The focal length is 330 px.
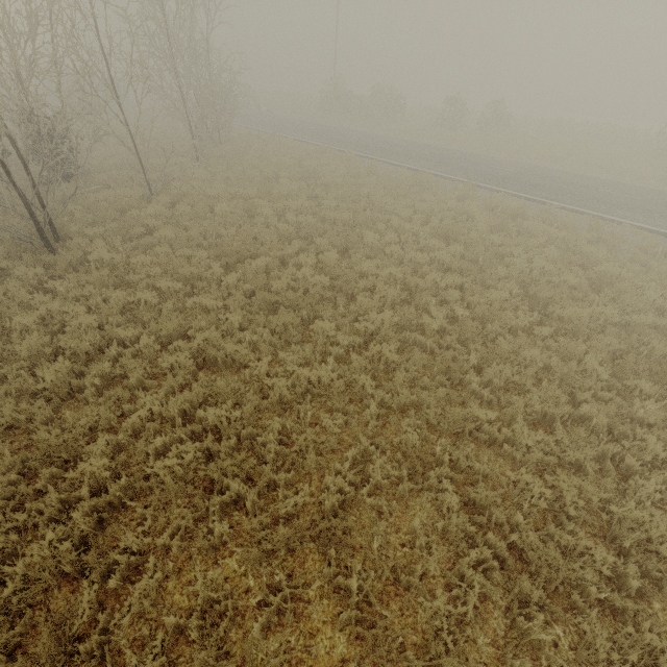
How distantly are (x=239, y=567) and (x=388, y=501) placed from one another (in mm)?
2112

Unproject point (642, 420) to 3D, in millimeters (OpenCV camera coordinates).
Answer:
(5339, 1503, 5762)

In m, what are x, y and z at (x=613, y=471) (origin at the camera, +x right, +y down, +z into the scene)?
(4.24, 2.09, 5.05)

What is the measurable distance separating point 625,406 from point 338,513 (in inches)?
218

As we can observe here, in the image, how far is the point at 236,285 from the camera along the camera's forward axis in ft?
30.3

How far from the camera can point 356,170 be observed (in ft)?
60.5

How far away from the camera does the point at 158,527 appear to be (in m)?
4.42

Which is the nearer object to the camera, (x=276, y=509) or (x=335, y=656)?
(x=335, y=656)

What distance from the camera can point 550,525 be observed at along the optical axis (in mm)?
4359

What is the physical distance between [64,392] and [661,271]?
1538cm

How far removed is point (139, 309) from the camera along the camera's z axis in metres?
8.21

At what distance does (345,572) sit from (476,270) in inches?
316

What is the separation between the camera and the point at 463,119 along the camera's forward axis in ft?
113

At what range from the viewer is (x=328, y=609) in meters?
3.82

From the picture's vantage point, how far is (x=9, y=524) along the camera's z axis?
157 inches

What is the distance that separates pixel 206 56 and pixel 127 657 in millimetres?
25530

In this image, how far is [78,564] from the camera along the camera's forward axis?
4.00 meters

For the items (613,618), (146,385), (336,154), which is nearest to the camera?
(613,618)

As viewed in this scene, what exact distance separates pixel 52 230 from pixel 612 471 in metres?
14.6

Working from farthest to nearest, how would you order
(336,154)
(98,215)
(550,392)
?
(336,154) > (98,215) > (550,392)

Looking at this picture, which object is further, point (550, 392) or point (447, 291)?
point (447, 291)

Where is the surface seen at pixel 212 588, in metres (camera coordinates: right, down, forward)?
(-1.41, 2.96, 3.87)
